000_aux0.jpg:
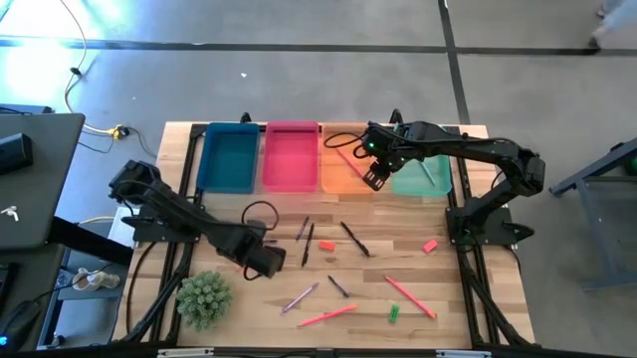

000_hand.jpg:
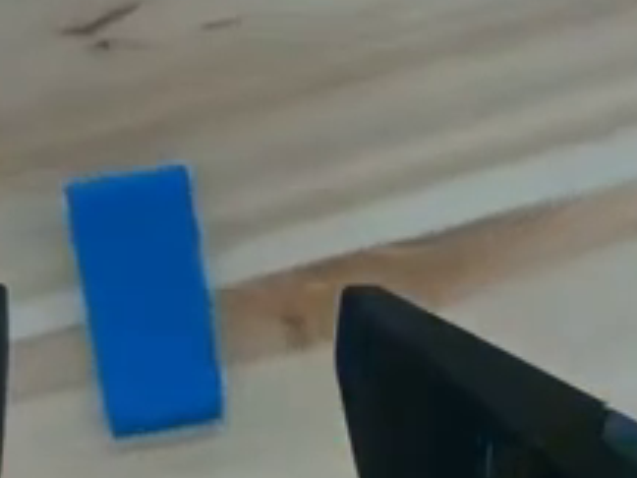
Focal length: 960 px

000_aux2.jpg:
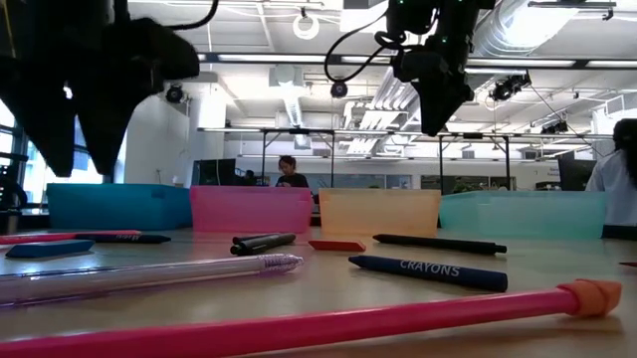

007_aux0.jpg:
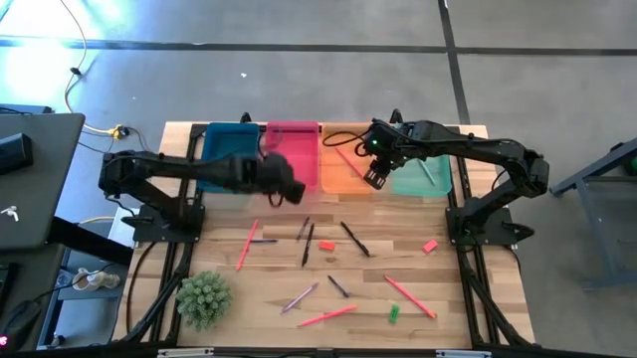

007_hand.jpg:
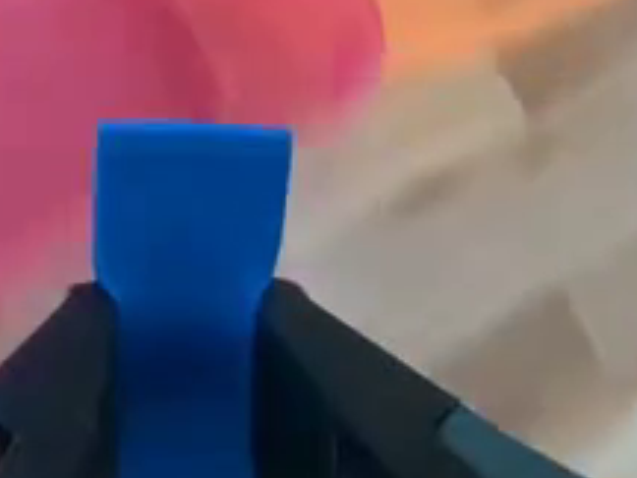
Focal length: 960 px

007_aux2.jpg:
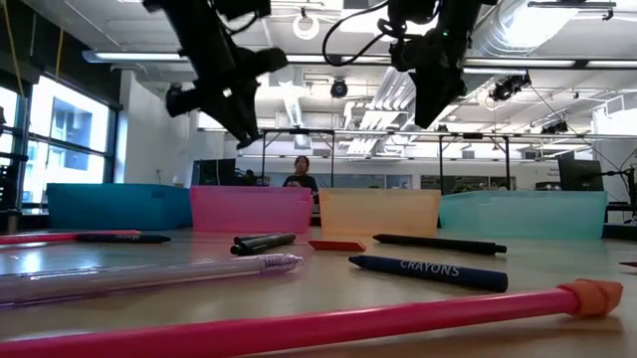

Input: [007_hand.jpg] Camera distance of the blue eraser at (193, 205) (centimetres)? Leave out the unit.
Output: 9.4
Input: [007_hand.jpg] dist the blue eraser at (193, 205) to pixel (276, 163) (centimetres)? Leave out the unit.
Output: 0.9
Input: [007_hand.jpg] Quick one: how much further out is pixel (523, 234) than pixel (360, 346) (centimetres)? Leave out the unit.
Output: 19.9
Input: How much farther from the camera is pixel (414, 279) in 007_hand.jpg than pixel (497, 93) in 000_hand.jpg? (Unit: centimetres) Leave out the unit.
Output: 10.2
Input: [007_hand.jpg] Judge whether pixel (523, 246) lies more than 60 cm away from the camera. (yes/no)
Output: no
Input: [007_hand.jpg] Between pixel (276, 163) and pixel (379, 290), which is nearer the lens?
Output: pixel (276, 163)
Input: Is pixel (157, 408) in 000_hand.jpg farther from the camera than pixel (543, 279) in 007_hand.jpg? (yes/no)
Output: no
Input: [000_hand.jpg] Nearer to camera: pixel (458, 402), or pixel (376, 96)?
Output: pixel (458, 402)
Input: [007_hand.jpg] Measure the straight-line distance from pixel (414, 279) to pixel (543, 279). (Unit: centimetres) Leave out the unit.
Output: 4.1
